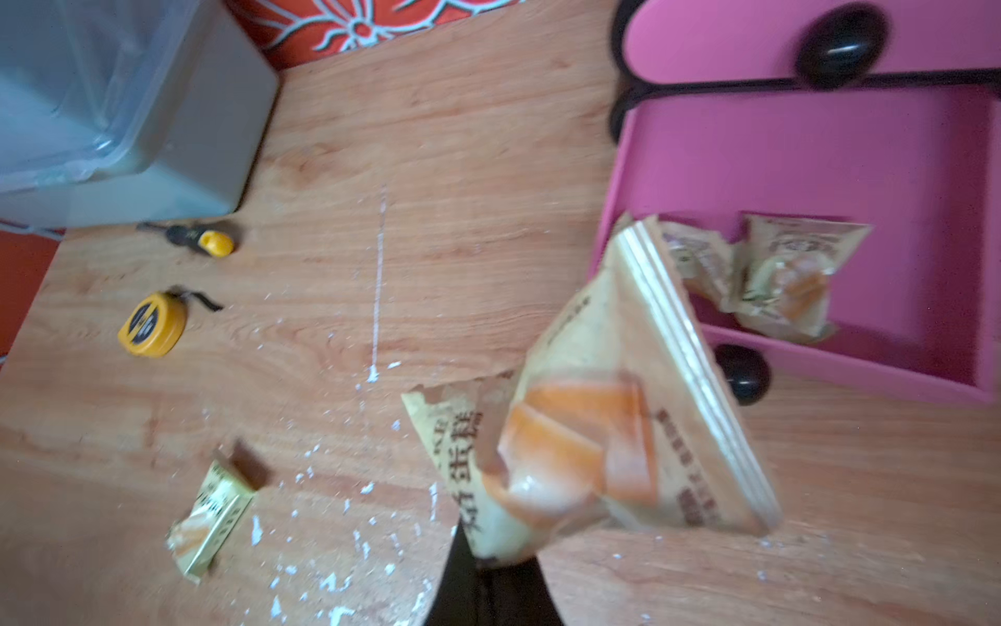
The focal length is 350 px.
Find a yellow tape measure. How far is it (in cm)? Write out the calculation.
Position in the image: (151, 331)
Edge pixels: (148, 296), (180, 336)
Size in the image = sqrt((180 - 148)^2 + (336 - 296)^2) = 51 px
Physical size ≈ 5.5 cm
Depth = focal length * physical size / size in the image = 350 * 5.5 / 51 = 37.7 cm
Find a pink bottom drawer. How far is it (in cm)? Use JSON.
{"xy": [888, 159], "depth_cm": 20.5}
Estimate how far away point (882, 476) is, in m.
0.178
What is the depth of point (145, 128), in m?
0.301
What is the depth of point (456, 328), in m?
0.276
